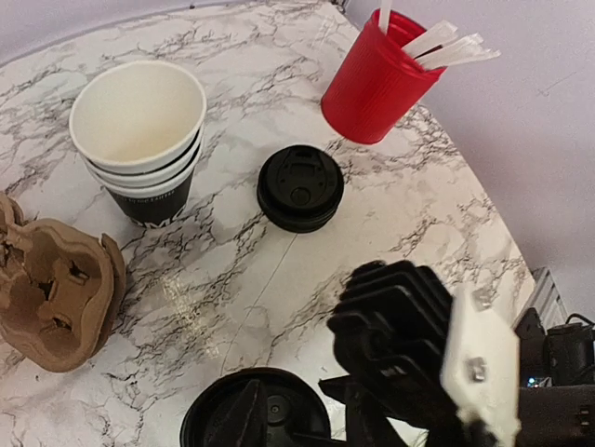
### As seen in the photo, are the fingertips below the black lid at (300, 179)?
Yes

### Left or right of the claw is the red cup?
Right

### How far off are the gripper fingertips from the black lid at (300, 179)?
Around 24.0cm

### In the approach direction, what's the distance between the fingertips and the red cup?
Around 29.2cm

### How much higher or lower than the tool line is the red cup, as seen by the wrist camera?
10.3cm up

